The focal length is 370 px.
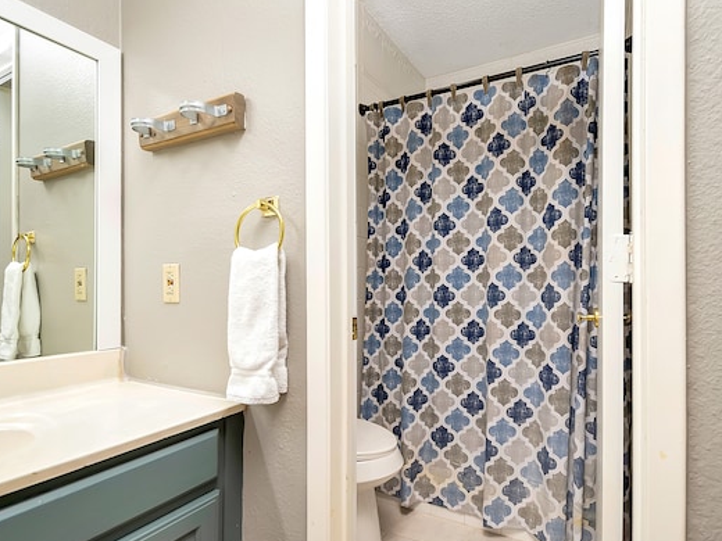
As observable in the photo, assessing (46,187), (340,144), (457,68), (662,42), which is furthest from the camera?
(457,68)

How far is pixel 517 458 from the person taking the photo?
160 centimetres

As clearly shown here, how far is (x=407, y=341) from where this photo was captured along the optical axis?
1.88 metres

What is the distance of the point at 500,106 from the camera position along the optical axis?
1.70 meters

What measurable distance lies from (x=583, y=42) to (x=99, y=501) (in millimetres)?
2606

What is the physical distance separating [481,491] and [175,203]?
175 cm

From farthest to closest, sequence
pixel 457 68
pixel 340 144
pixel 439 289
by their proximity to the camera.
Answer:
pixel 457 68 → pixel 439 289 → pixel 340 144

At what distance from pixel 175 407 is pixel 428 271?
123 centimetres

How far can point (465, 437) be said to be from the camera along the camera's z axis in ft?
5.73

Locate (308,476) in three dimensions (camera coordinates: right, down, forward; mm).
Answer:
(-121, 496, 897)

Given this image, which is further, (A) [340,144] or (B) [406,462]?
(B) [406,462]

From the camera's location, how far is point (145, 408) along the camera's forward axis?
998 mm

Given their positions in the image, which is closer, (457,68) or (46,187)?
(46,187)

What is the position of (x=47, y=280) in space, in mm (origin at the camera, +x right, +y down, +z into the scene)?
(-960, 35, 1238)

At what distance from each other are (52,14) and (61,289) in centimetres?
83

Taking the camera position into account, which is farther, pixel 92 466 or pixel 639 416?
pixel 92 466

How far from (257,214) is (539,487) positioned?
1.62m

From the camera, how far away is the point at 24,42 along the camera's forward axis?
119 cm

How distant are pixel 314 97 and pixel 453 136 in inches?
42.3

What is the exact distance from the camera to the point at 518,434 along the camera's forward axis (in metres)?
1.61

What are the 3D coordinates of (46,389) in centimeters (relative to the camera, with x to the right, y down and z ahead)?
(-89, 34, 113)

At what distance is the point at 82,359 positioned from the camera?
1220 millimetres

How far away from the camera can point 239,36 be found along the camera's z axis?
109 cm
